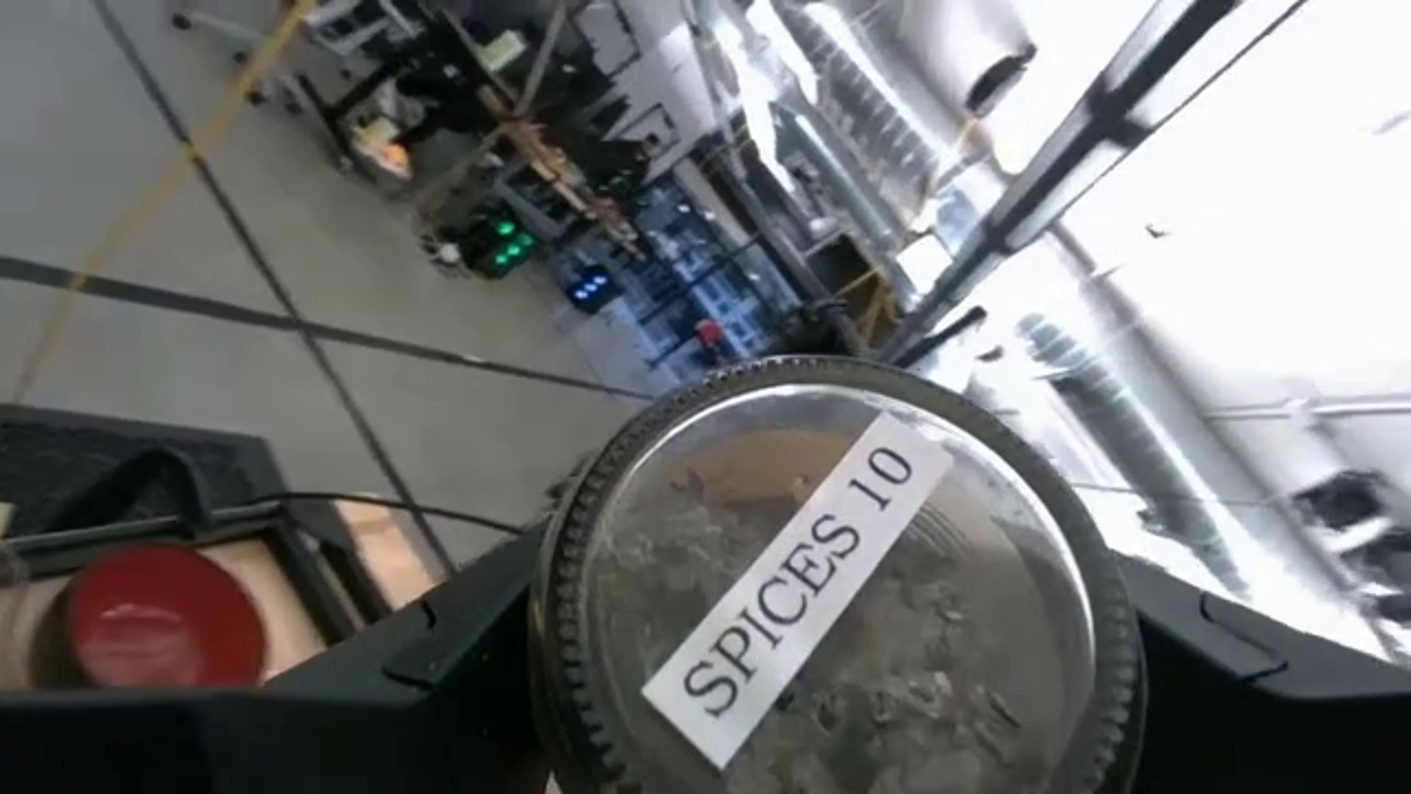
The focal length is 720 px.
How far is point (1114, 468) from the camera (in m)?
4.183
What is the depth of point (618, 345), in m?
4.984
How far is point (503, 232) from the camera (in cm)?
441.0
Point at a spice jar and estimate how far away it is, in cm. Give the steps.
Position in the image: (821, 578)
Opposite edges: (539, 575), (1116, 575)
Size in the image = 1116 − 539 = 577 px
Real size ≈ 5.8 cm
Depth = focal length × real size ÷ size in the image = 720 × 5.8 ÷ 577 = 7.2 cm
